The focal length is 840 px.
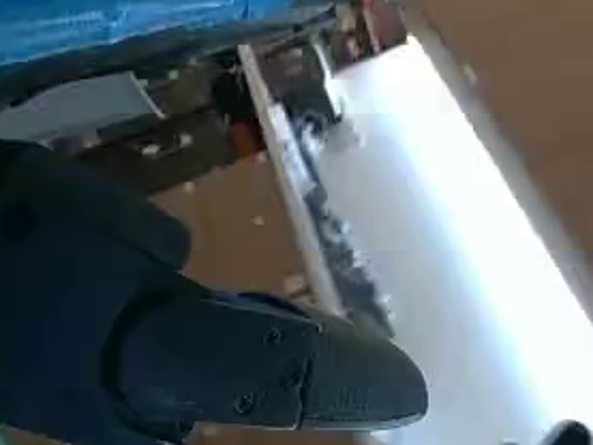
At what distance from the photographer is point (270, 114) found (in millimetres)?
3087

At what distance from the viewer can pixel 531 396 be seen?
6.986ft

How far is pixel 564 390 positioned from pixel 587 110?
0.85 metres

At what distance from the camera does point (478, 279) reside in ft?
8.03

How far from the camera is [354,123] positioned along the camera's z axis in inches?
124.56

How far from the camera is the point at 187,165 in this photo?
3014 mm

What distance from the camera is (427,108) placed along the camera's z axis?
3.09 meters

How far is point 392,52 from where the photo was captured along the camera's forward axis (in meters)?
3.38

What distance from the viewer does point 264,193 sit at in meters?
2.76

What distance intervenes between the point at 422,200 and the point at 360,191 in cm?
24.7

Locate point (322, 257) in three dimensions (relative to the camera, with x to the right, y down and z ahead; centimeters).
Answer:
(8.4, 10.8, 263.5)

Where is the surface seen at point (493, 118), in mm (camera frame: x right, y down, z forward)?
(609, -321, 2548)

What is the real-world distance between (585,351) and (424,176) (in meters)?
0.92

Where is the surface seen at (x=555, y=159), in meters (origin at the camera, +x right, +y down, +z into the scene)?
(0.744, -0.182, 2.361)

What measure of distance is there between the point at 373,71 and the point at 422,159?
591 millimetres

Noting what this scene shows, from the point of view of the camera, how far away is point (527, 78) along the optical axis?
8.577 ft

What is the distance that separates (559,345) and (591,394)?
0.17 m
